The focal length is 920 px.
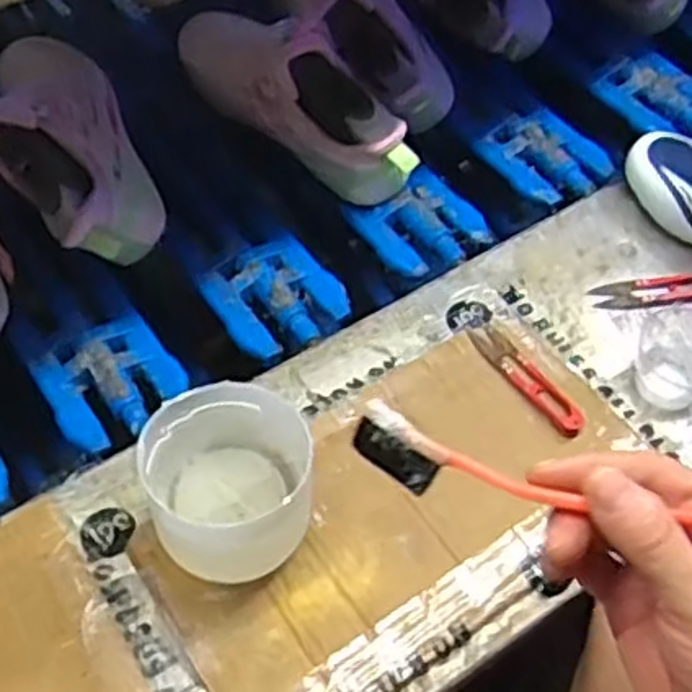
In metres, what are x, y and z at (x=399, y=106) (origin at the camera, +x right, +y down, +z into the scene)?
(0.043, -0.195, 0.757)

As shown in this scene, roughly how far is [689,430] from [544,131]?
0.317 meters

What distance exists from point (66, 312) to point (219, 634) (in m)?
0.293

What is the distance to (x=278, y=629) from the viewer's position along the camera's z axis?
52.5 cm

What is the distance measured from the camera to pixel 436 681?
1.704 ft

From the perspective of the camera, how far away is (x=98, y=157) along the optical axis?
2.256ft

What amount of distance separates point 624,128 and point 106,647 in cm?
62.4

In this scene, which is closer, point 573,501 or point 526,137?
point 573,501

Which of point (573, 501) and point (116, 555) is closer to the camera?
point (573, 501)

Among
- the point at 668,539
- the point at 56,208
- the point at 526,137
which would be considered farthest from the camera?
the point at 526,137

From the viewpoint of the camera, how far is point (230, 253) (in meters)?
0.722

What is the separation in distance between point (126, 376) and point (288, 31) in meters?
0.285

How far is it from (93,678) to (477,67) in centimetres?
60.7

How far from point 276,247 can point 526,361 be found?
0.740ft

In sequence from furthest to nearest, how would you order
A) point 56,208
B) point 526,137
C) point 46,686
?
point 526,137, point 56,208, point 46,686

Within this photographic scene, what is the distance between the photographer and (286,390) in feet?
2.040

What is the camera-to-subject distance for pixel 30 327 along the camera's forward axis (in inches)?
26.73

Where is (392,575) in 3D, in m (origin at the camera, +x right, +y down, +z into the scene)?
(0.028, 0.137, 0.546)

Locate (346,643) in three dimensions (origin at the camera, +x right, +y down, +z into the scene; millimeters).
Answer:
(0, 170, 520)

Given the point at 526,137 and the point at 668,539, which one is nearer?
the point at 668,539

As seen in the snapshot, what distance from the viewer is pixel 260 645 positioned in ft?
1.702

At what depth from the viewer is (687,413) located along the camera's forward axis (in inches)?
24.76

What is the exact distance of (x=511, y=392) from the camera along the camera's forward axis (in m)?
0.616
